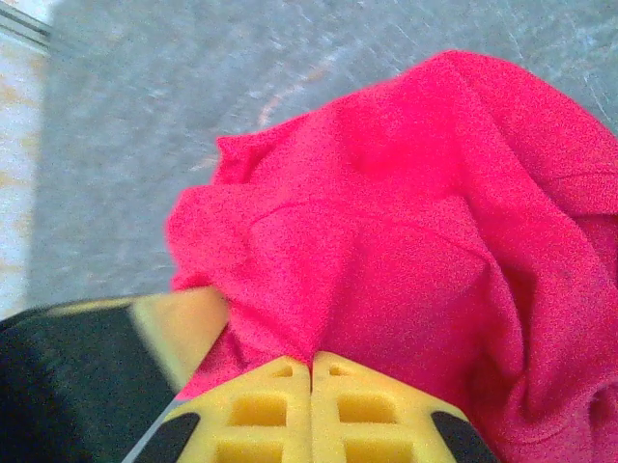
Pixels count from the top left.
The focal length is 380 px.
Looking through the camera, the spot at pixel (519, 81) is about 200mm away.
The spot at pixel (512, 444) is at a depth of 156mm.
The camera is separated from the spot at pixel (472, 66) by 208mm.
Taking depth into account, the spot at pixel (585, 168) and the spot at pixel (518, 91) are 54mm apart.
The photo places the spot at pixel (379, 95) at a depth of 222mm.
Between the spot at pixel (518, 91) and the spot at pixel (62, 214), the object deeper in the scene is the spot at pixel (62, 214).
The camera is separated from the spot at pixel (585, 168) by 178mm.
